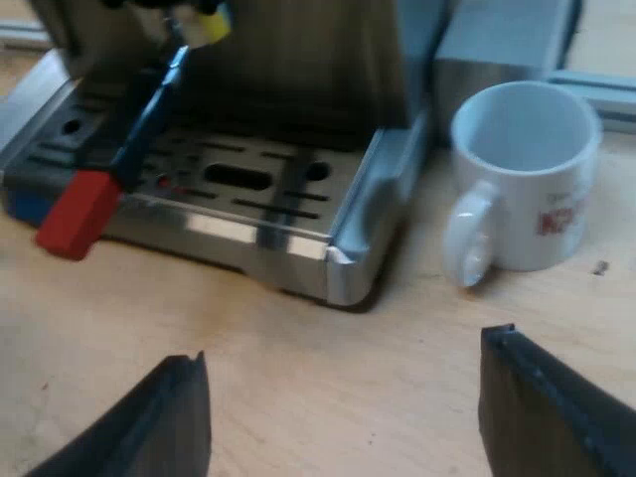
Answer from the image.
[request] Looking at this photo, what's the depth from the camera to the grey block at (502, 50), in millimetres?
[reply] It's about 428 mm away.
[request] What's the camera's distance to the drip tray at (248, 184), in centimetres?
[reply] Its depth is about 43.6 cm.
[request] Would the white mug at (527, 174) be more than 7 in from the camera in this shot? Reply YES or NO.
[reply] YES
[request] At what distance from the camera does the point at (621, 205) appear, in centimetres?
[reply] Approximately 43.1 cm.
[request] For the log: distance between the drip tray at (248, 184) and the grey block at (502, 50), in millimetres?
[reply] I'd say 201 mm.
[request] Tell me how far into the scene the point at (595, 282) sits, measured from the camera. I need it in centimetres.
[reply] The camera is 39.7 cm from the point at (595, 282).
